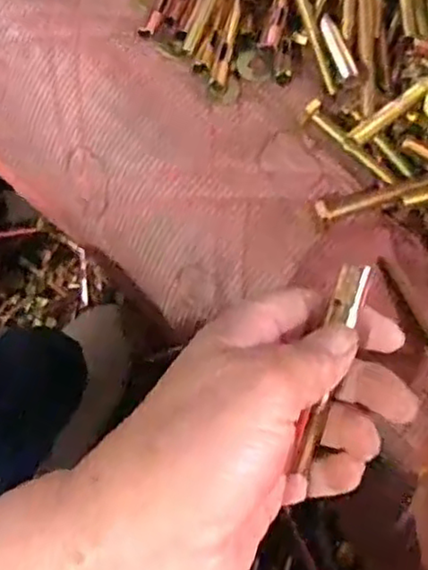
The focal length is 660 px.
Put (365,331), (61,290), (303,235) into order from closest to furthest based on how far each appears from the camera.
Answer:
(365,331), (303,235), (61,290)

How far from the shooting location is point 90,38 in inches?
15.34

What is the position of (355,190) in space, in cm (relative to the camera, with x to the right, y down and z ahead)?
(8.1, -5.6, 38.0)

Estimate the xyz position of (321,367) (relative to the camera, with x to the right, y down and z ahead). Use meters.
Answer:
(0.036, 0.027, 0.233)

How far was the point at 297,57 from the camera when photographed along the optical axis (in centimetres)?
40.8

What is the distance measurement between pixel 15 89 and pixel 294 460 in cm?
28.5

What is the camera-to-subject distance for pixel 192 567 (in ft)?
0.659

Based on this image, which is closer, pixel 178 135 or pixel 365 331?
pixel 365 331

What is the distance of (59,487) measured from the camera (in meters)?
0.201

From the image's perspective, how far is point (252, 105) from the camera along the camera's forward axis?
39.3cm

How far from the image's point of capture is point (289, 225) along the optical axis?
365 millimetres

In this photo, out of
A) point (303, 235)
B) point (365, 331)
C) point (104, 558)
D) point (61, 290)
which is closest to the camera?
point (104, 558)

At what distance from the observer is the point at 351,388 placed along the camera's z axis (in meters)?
0.265

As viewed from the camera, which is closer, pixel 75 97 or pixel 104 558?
pixel 104 558

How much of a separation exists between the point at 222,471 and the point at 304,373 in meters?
0.045

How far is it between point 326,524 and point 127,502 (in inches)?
15.61

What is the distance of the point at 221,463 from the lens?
200mm

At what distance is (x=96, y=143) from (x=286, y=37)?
139 millimetres

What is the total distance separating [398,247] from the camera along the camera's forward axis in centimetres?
37.9

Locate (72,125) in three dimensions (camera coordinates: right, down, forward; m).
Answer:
(-0.087, -0.099, 0.393)

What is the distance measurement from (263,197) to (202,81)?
8.6 cm

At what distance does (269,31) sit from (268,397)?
270 mm

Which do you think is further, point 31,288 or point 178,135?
point 31,288
